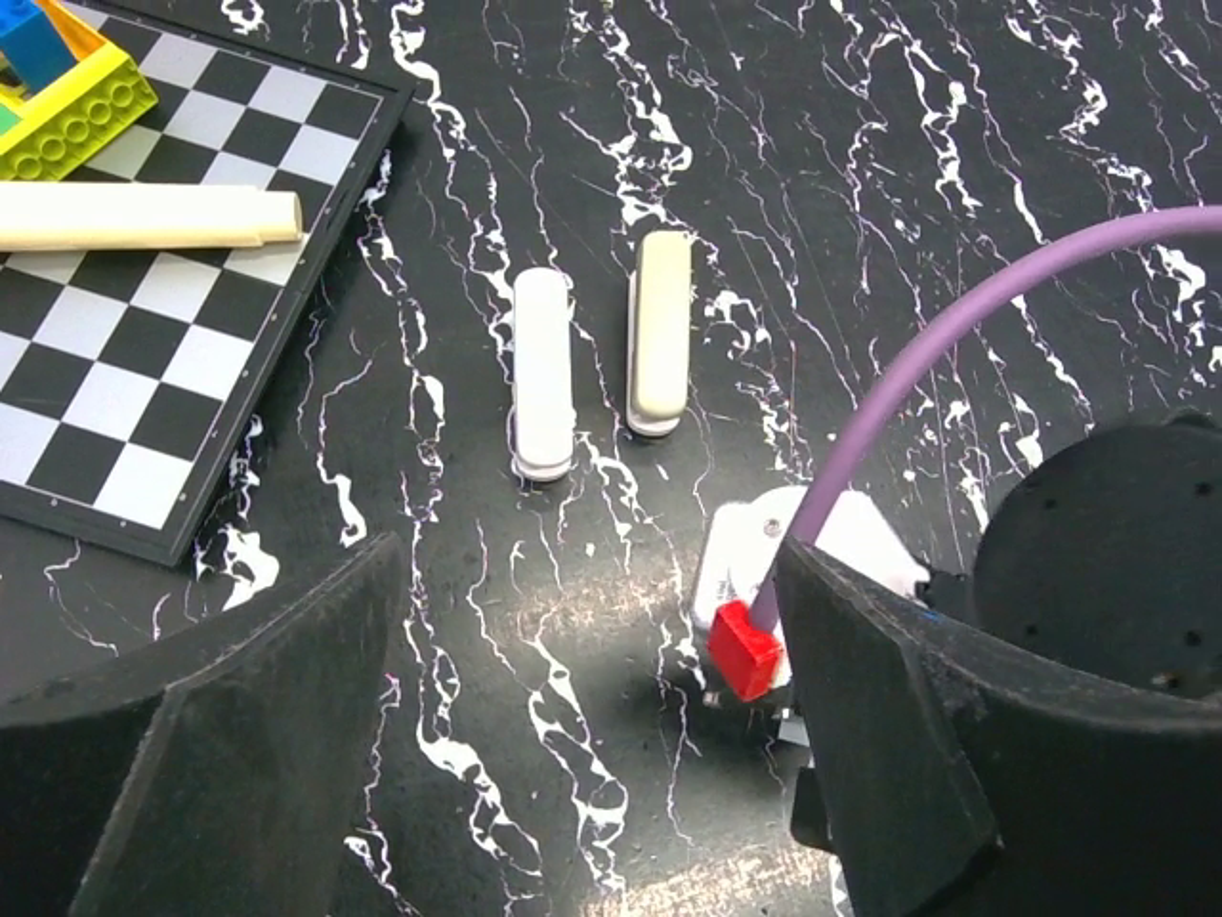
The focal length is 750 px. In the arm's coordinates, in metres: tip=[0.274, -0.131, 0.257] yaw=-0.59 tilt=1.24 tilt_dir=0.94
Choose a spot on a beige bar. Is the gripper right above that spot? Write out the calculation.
Beige bar: pixel (44, 214)
Where the gripper would land: (538, 671)
Gap right in the picture ≈ -0.262 m
Gap up in the picture ≈ 0.217 m
Picture right, in the arm's axes = (cos(yaw), sin(yaw)) = (cos(-0.59), sin(-0.59)) = (0.831, -0.556)
Picture up, in the arm's axes = (-sin(yaw), cos(yaw)) = (0.556, 0.831)
Move = gap right × picture right + gap up × picture up = -0.262 × (0.831, -0.556) + 0.217 × (0.556, 0.831) = (-0.097, 0.326) m
New position = tip + move = (0.274, -0.131) + (-0.097, 0.326) = (0.177, 0.195) m
Distance to move = √((-0.097)² + 0.326²) = 0.340 m
Lined up (within 0.02 m)? 0.340 ≥ 0.02, so no
